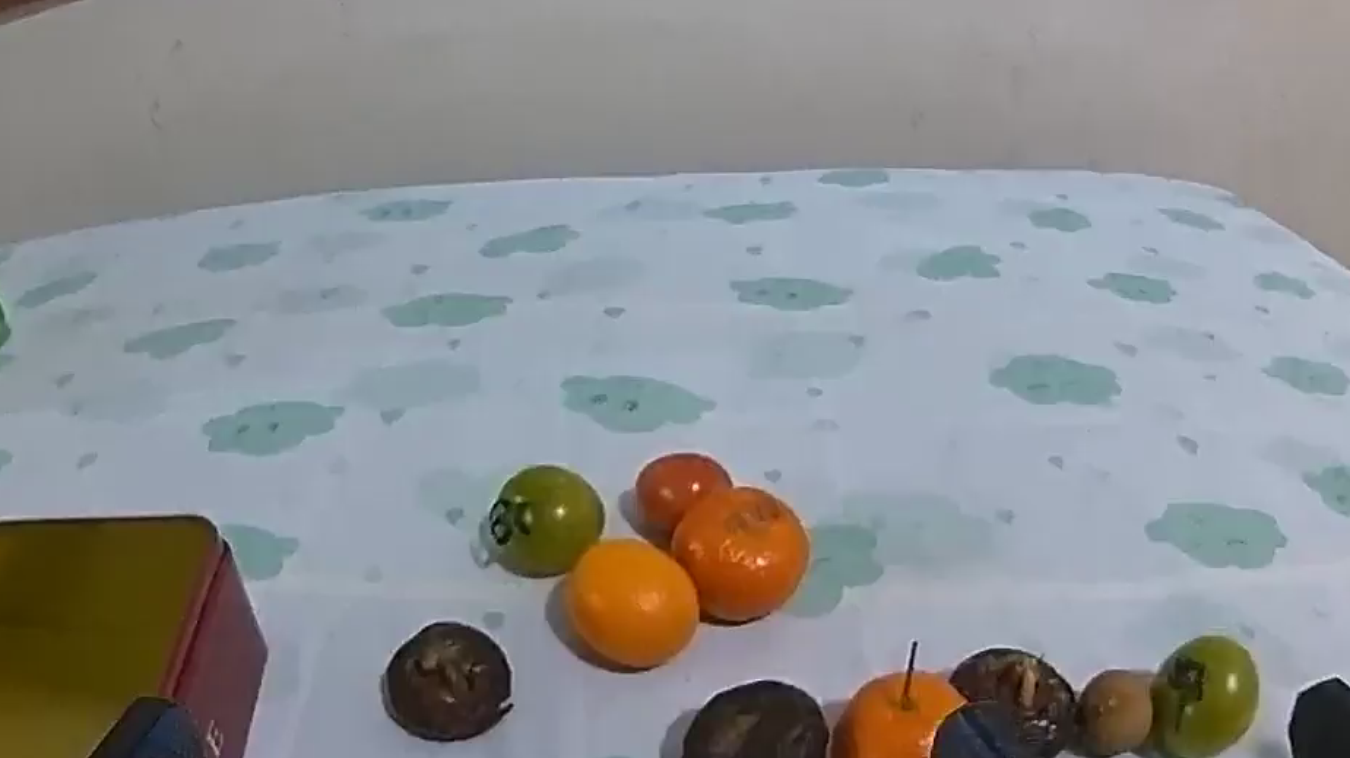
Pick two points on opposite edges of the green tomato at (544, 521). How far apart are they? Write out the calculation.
True size ≈ 4.0 cm
Opposite edges: (512, 570), (576, 474)
Apparent size = √((576 − 512)² + (570 − 474)²) = 115 px
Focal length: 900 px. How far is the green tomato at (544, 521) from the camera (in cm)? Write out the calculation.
Distance from the camera = focal length × true size / apparent size = 900 × 4.0 / 115 = 31.3 cm
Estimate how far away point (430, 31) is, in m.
0.799
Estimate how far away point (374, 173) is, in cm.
87.1
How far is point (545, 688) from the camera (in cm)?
27.8
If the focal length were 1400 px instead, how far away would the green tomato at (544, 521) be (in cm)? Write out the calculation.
Distance from the camera = focal length × true size / apparent size = 1400 × 4.0 / 115 = 48.7 cm
